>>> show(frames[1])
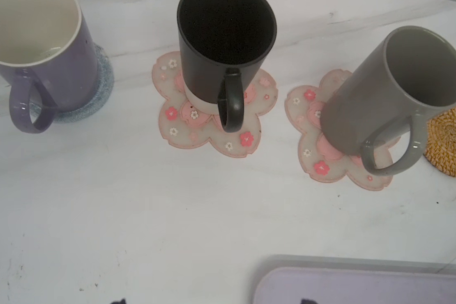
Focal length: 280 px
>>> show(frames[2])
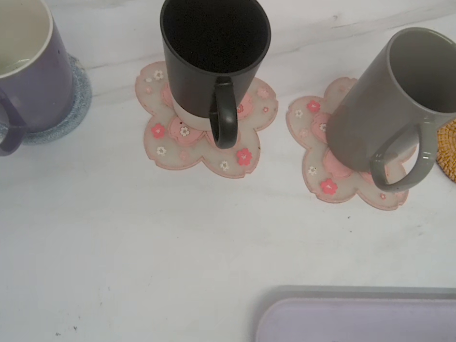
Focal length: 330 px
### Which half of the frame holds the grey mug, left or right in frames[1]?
Right.

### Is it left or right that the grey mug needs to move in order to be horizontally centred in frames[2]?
Left.

